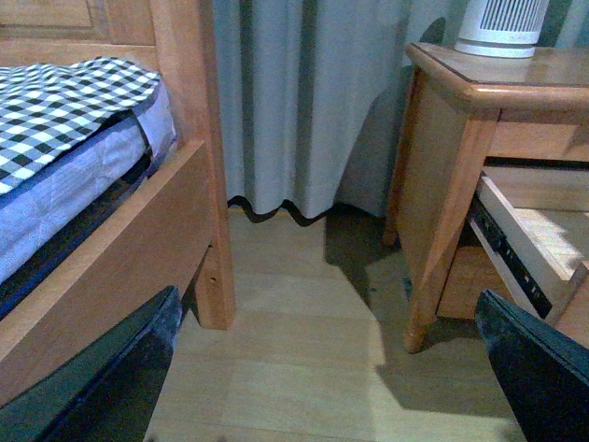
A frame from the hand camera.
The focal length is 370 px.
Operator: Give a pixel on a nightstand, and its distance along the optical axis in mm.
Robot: column 463, row 98, 434 mm
